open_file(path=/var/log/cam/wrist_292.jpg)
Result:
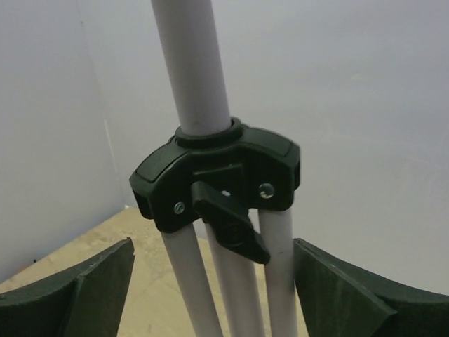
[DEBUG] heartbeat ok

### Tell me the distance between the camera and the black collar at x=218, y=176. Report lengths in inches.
4in.

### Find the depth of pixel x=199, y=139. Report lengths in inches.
4in.

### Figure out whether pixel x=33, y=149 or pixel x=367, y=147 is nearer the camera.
Pixel x=367, y=147.

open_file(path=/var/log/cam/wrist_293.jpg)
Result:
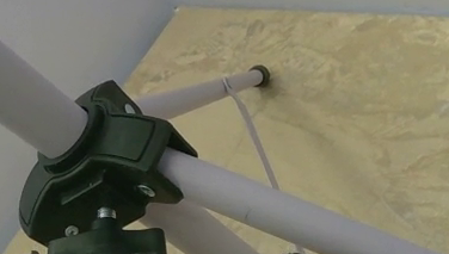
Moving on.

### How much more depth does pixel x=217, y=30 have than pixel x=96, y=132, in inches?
17in.

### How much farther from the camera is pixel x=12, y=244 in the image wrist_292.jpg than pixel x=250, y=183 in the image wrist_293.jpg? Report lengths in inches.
15in.

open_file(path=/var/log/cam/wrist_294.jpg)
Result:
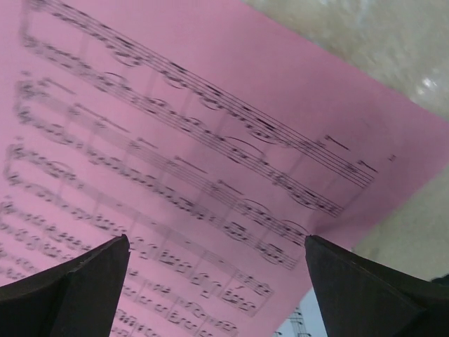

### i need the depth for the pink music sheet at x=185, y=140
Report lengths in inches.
6in.

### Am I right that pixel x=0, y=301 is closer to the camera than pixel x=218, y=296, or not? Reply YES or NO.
YES.

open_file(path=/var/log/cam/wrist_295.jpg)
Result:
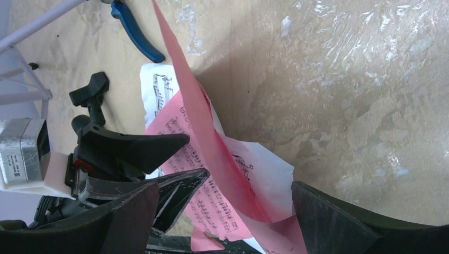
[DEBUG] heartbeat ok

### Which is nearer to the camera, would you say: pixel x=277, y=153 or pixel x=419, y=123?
Pixel x=419, y=123.

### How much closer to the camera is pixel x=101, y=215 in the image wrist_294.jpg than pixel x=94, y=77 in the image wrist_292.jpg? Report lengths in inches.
16in.

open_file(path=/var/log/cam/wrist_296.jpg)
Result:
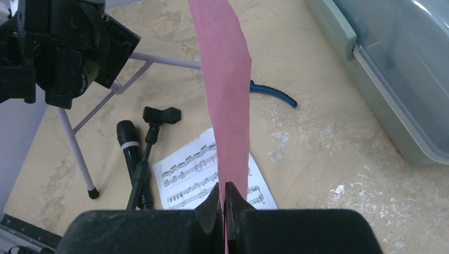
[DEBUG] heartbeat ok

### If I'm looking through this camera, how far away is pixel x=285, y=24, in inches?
19in.

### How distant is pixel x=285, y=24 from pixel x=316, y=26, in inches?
3in.

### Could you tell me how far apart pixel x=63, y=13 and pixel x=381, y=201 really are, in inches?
18in.

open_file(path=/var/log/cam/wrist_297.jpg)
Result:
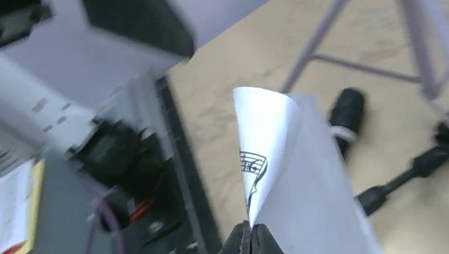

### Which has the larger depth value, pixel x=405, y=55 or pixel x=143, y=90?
Pixel x=143, y=90.

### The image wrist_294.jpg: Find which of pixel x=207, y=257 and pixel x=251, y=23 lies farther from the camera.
Pixel x=207, y=257.

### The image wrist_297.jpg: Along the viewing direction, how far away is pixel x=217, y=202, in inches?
22in.

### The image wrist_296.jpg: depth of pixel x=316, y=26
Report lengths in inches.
18in.

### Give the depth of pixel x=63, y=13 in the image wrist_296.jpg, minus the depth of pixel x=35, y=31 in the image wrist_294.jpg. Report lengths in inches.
3in.

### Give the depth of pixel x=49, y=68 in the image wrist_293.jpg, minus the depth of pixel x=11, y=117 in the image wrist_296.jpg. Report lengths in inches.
-4in.

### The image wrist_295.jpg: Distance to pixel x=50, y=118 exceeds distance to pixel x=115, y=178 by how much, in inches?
18in.

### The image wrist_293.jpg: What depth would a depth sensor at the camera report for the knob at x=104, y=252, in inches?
6in.

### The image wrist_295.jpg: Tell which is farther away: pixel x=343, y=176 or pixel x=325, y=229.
Pixel x=343, y=176.

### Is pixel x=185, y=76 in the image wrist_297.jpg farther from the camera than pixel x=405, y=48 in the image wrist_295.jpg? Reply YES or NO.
YES.

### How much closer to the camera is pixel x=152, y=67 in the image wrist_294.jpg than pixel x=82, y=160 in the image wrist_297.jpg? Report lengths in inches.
15in.

